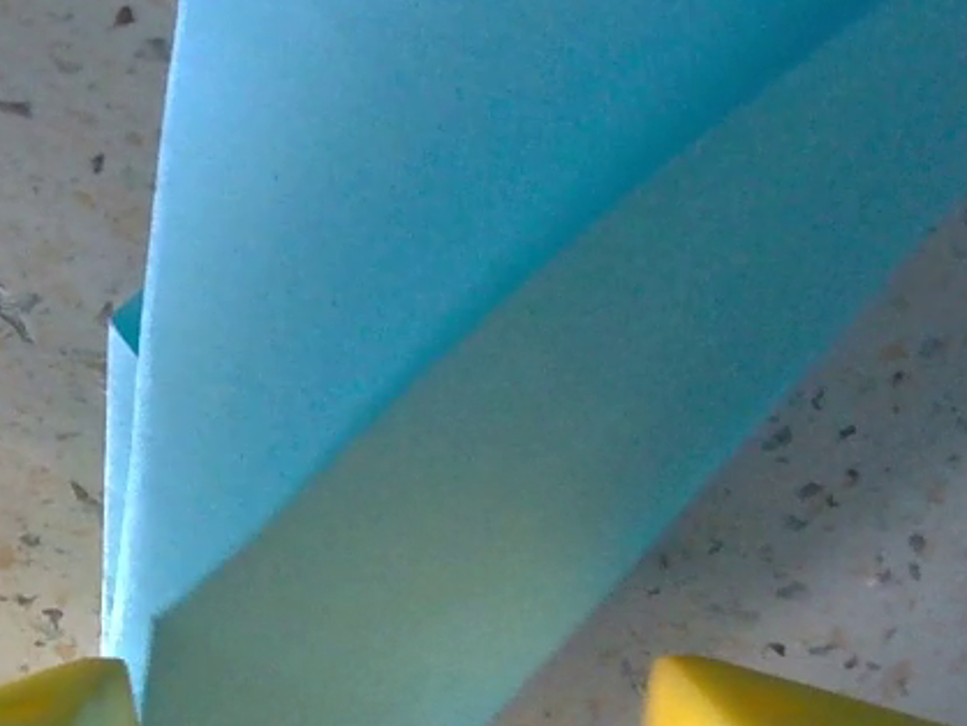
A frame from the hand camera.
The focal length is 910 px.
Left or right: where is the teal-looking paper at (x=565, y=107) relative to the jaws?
right
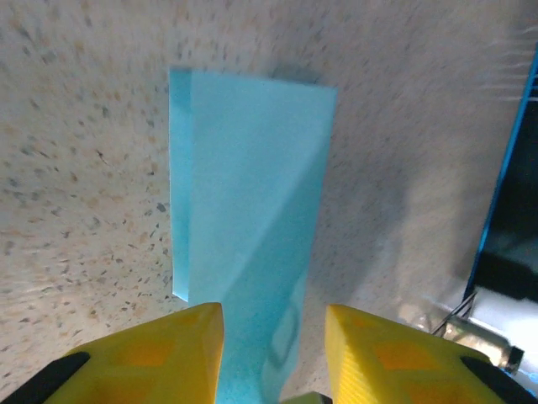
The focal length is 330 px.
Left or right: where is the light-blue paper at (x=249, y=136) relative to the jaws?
left
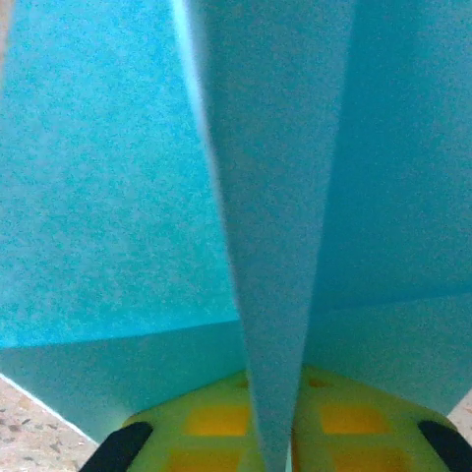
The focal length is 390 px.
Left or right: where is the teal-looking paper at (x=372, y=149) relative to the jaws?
right
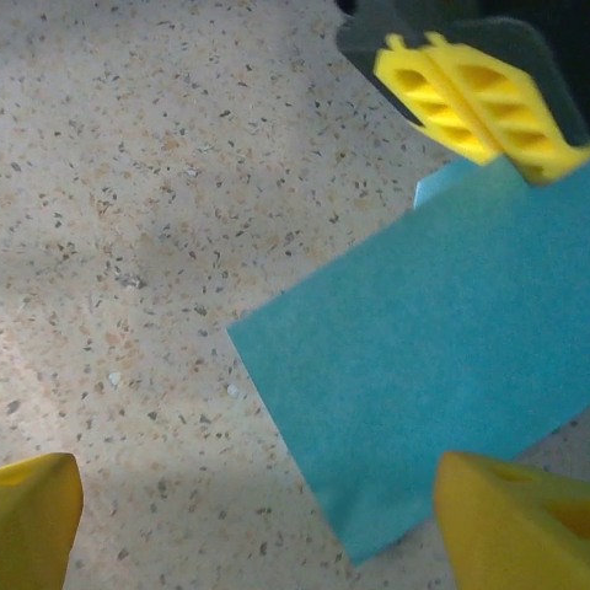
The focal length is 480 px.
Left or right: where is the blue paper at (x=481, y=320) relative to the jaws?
right
